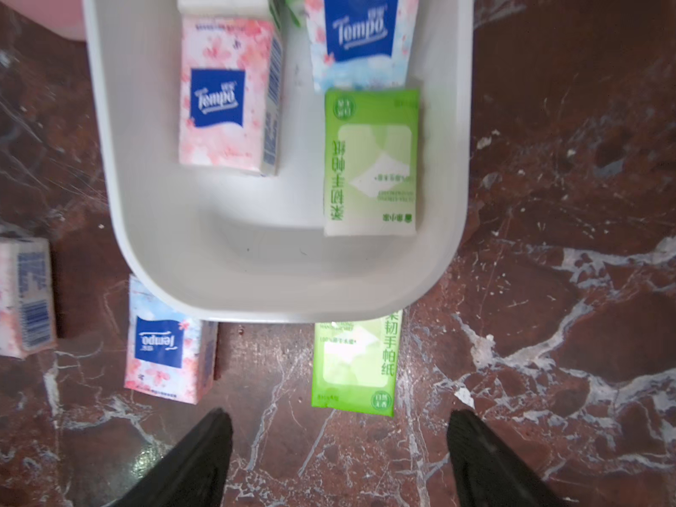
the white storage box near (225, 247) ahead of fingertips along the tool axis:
0.12 m.
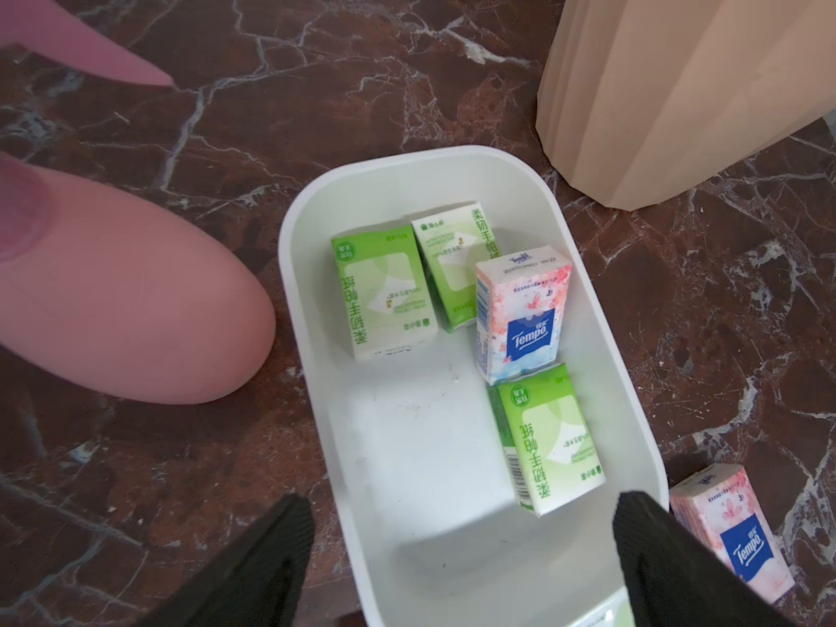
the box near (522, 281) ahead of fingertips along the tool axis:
0.12 m.
